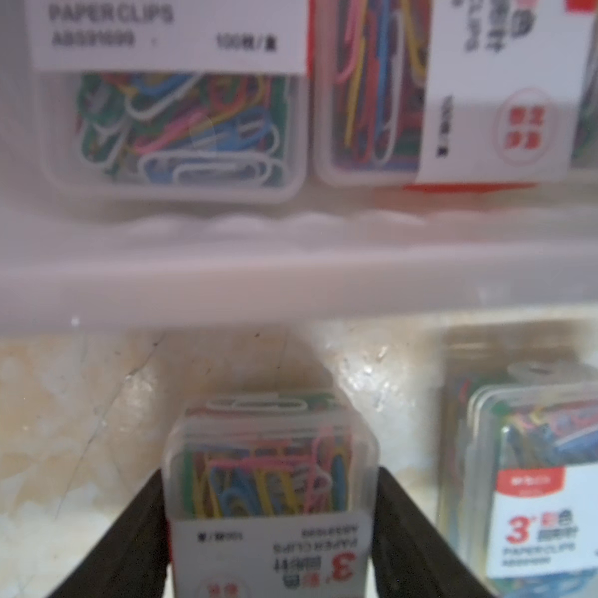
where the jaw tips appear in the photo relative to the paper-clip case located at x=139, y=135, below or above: Below
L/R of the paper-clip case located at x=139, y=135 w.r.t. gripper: Left
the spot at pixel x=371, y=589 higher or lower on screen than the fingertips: Lower
